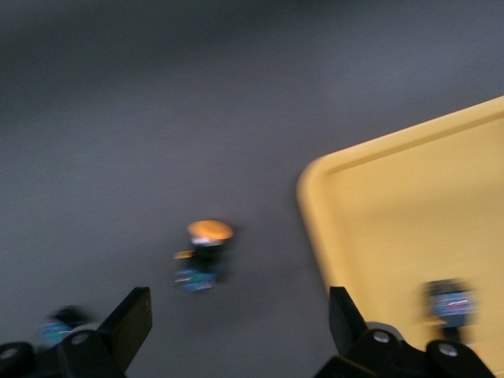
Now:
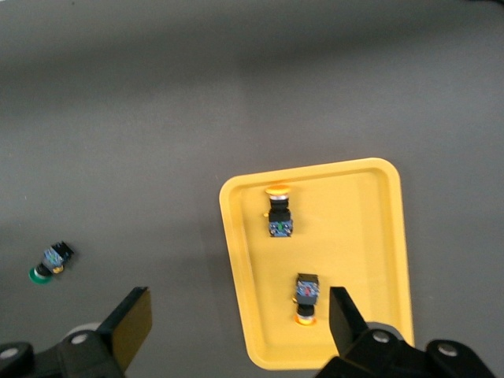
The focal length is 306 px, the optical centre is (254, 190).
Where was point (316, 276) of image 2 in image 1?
[453, 281]
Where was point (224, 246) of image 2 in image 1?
[311, 265]
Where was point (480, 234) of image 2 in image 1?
out of view
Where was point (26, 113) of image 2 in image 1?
out of view
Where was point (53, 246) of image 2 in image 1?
[55, 315]
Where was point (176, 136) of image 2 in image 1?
[215, 117]
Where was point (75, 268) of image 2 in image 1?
hidden
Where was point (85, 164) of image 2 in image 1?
[82, 185]
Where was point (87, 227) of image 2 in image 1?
[99, 277]
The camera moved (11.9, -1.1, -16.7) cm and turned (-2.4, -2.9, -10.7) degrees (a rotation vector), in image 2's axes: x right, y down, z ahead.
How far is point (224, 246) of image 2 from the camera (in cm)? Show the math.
In image 1: (311, 265)
Lens distortion: small
Corrected for the turn = (311, 265) rotated by (2.4, 2.9, 10.7) degrees = (313, 263)
Parallax in x = 313 − 224 = 89 px
Pixels from centre = 313 − 254 = 59 px
Depth = (focal length × move right − pixels from centre × move ahead) / parallax = (306 × 11.9 − 59 × (-16.7)) / 89 = (3641.4 − (-985.3)) / 89 = 4626.7 / 89 = 52.0 cm
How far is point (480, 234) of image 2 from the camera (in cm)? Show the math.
In image 1: out of view, so can't triangulate
Depth ≈ 45.0 cm
